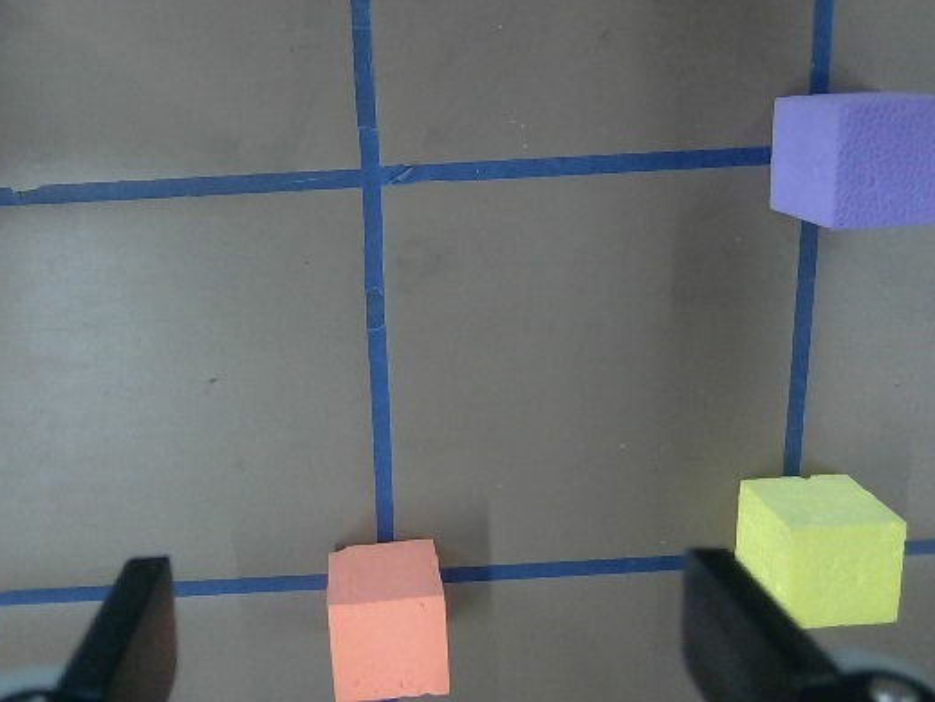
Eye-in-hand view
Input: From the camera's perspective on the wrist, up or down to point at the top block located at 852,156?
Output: up
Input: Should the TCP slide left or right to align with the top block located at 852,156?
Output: right
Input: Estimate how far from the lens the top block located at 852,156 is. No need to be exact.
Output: roughly 0.38 m
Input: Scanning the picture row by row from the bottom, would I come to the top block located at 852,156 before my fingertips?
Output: no
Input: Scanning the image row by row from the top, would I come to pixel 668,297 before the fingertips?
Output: yes
